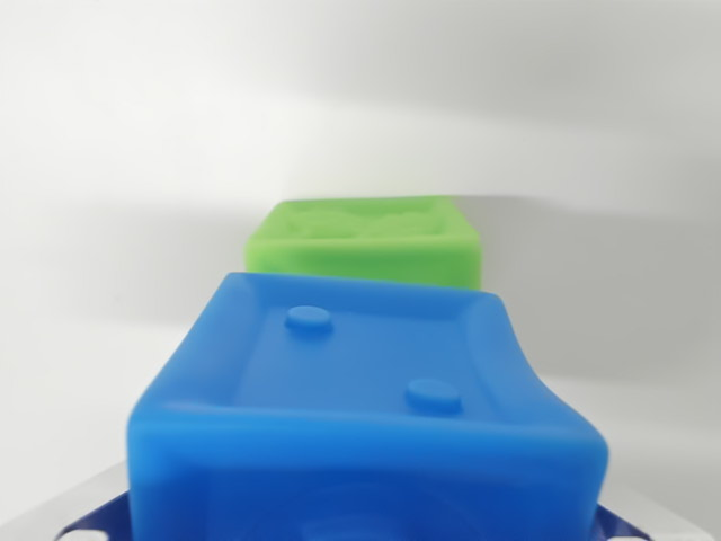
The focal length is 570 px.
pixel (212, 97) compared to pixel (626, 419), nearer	pixel (212, 97)
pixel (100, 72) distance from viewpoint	6.5 inches
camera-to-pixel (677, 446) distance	7.9 inches
